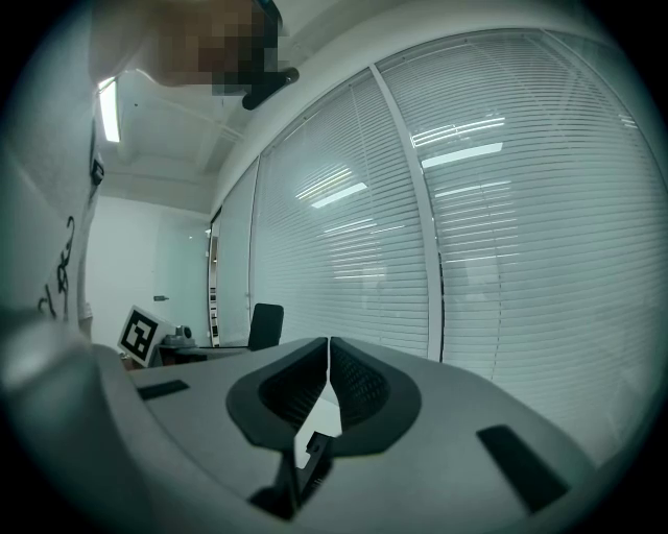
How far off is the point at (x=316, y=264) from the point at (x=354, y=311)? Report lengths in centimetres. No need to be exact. 26 cm
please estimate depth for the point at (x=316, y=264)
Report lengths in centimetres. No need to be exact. 67 cm
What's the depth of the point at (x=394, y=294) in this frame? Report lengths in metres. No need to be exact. 0.46 m
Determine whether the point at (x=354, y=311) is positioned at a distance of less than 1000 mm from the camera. yes
